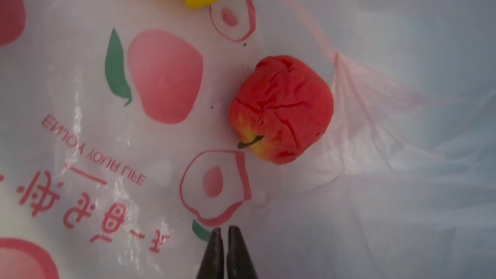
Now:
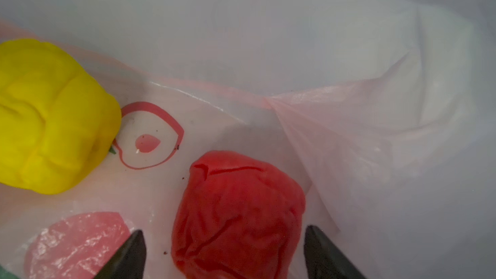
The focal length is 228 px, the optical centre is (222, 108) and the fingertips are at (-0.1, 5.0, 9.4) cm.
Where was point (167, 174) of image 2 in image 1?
[234, 51]
